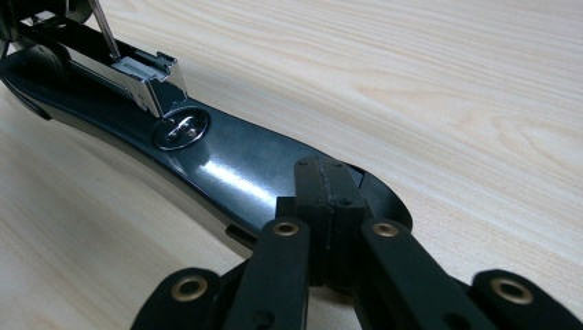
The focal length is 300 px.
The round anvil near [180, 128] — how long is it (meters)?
about 0.026 m
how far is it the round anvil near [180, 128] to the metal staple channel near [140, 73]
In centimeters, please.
about 2.7 cm
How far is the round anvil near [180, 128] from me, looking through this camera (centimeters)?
about 13.1 cm
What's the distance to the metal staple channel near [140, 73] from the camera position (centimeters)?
about 12.0 cm
